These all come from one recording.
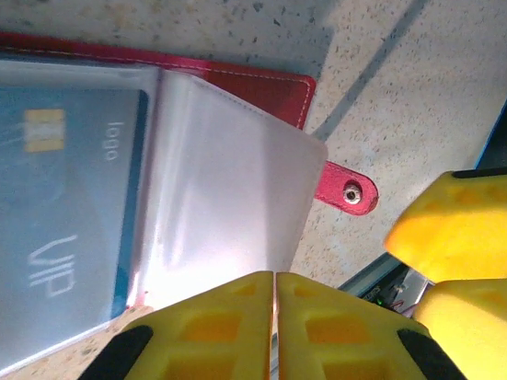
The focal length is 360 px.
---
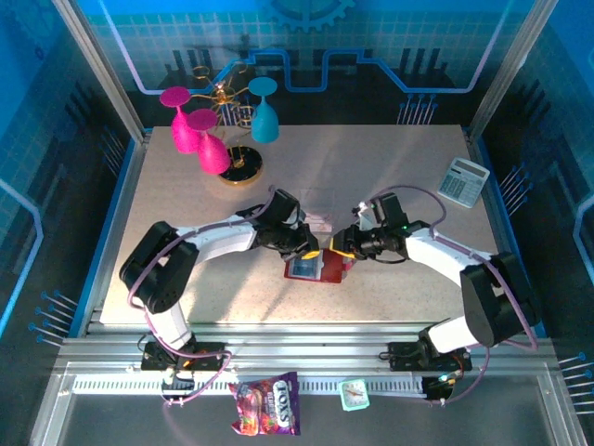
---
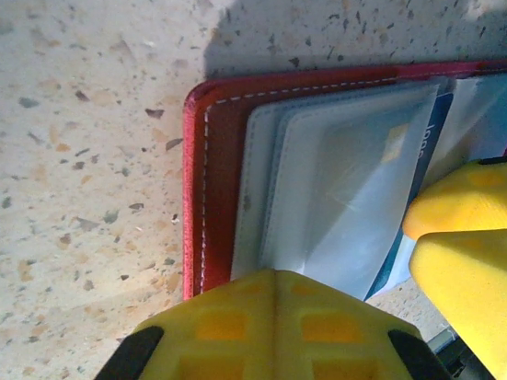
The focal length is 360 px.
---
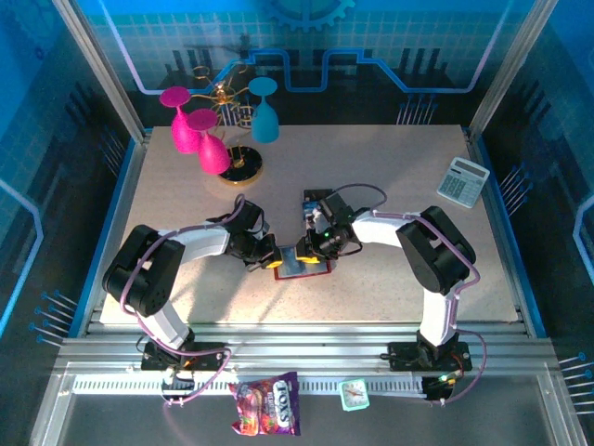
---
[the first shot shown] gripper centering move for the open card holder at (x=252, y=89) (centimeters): 0.9 left, 3.2 up
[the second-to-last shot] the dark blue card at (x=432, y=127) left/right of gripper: right
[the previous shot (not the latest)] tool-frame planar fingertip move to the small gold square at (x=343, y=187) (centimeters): 1.8 right, 2.3 up
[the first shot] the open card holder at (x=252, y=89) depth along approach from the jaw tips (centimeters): 7.3
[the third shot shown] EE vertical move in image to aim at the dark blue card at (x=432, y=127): up
